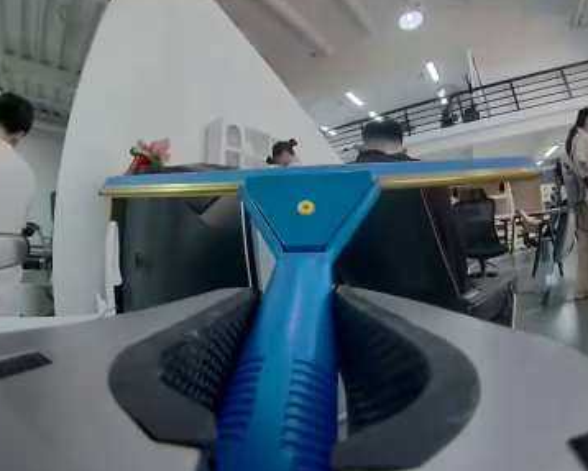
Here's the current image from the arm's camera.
<question>How far away from the viewer does point (467, 58) sit (m)? Answer in JSON.</question>
<answer>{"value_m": 4.34}</answer>
<question>Could you check if point (192, 284) is closer to the camera than 0.37 metres? Answer in JSON.</question>
<answer>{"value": false}</answer>
<question>Does the camera see point (71, 205) at a greater distance than point (181, 76)? Answer in JSON.</question>
<answer>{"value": false}</answer>
<question>Depth reading at point (355, 265) (m)? Answer in JSON.</question>
<answer>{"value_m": 0.77}</answer>
<question>Calculate the distance from point (296, 30) to point (303, 141). Measure in m. Answer in JSON.</question>
<answer>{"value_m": 4.36}</answer>
<question>Please tell me whether point (296, 30) or point (303, 141) is farther from the camera. Answer in JSON.</question>
<answer>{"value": "point (296, 30)"}</answer>
<question>how far is point (181, 76) from point (355, 265) in real life
Measure in m. Answer in JSON.</question>
<answer>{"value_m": 2.44}</answer>
